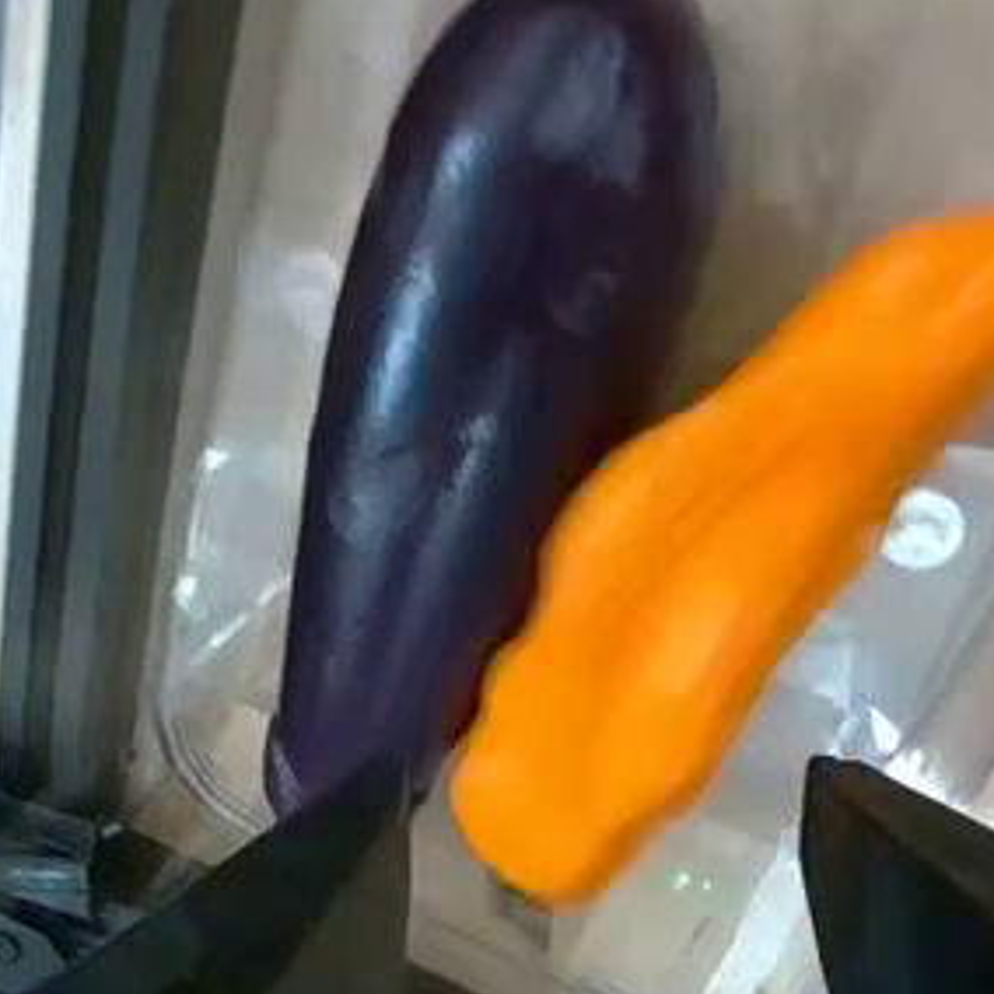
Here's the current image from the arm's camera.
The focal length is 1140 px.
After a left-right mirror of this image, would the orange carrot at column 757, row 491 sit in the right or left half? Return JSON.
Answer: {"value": "left"}
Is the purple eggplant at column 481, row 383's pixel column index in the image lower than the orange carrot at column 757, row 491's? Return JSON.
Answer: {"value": "yes"}
